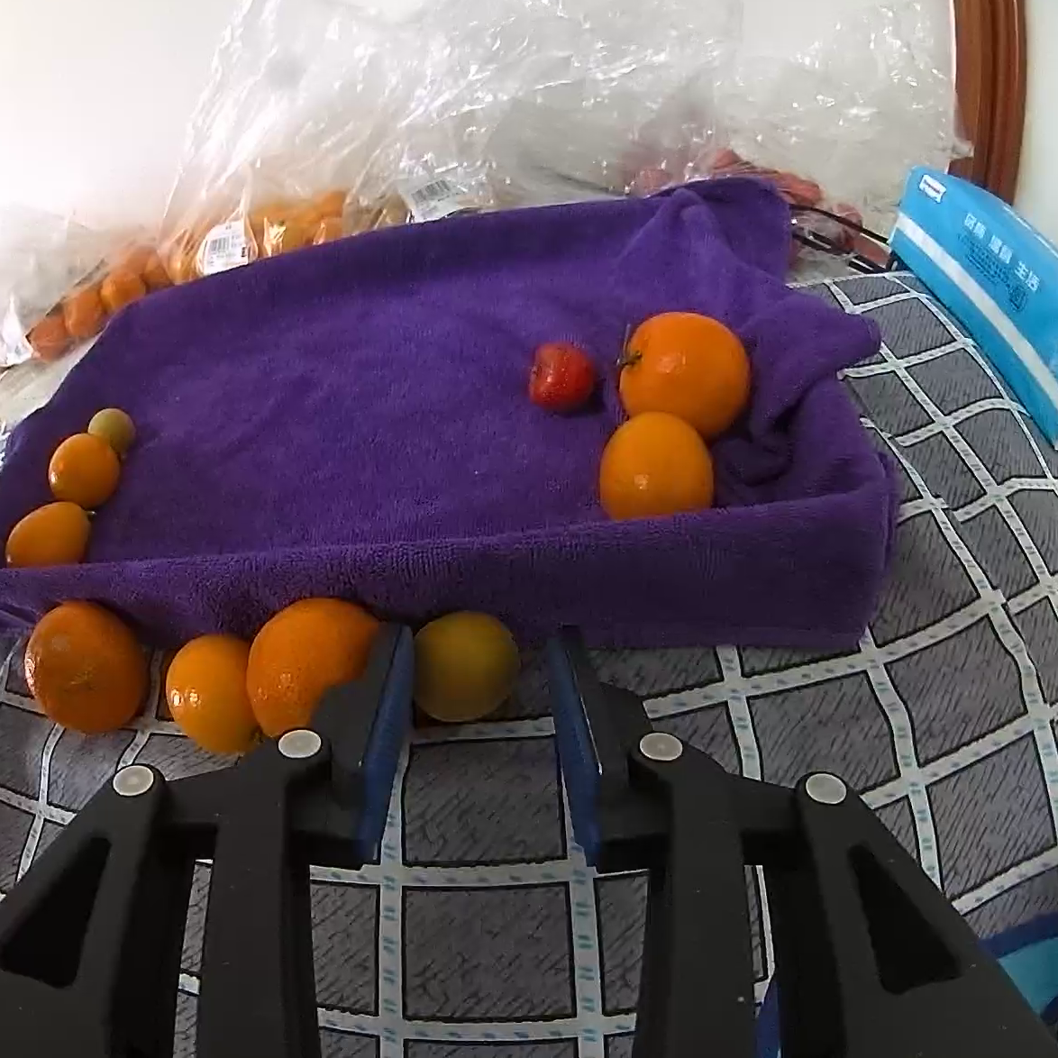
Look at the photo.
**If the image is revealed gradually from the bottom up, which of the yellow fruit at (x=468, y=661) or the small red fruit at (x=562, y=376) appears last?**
The small red fruit

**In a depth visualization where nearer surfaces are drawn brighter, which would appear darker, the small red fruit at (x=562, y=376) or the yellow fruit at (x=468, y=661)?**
The small red fruit

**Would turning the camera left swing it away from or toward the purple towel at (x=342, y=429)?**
Toward

